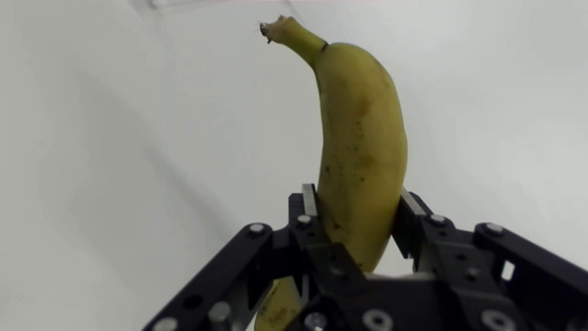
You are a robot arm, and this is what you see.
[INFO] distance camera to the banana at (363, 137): 13.1 cm.
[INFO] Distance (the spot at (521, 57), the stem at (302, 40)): 28.5 cm.
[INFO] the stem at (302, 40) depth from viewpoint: 14.5 cm.
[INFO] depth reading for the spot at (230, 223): 28.8 cm.
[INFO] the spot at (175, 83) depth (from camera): 27.9 cm.
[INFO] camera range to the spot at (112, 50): 27.2 cm.
